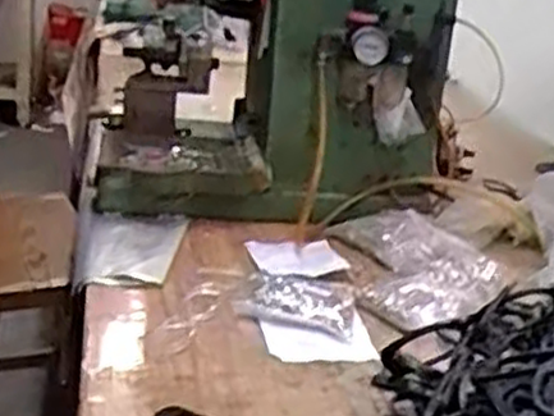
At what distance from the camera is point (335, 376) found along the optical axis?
937mm

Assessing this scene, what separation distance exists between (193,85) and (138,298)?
1.576 feet

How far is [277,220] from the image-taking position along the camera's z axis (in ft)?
4.433

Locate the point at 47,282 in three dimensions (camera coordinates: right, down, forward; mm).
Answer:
(-398, 129, 1604)

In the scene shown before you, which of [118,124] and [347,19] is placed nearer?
[347,19]

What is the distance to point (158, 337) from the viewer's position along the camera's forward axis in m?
0.977

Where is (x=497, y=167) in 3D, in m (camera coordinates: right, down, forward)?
(0.419, -0.078, 1.723)

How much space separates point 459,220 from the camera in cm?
132.8

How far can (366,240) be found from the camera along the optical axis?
1257 mm

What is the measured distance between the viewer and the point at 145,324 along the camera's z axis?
993 mm

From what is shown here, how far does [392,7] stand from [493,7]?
0.480 metres

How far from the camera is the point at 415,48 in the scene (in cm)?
120.4

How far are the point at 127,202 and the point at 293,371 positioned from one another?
1.476 feet

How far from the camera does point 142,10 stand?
251.4 cm

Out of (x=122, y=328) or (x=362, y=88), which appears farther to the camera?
(x=362, y=88)

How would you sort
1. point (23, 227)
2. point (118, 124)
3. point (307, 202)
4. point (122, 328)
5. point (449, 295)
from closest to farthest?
point (122, 328) < point (449, 295) < point (307, 202) < point (118, 124) < point (23, 227)

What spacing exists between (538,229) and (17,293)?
2.883 feet

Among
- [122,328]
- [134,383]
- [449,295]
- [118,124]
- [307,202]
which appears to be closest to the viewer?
[134,383]

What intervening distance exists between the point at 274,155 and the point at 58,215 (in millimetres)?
691

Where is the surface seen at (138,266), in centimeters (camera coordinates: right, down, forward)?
(-16.9, 7.2, 112.9)

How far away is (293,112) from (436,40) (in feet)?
0.743

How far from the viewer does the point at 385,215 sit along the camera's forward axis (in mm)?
1292

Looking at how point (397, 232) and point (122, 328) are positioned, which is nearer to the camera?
point (122, 328)
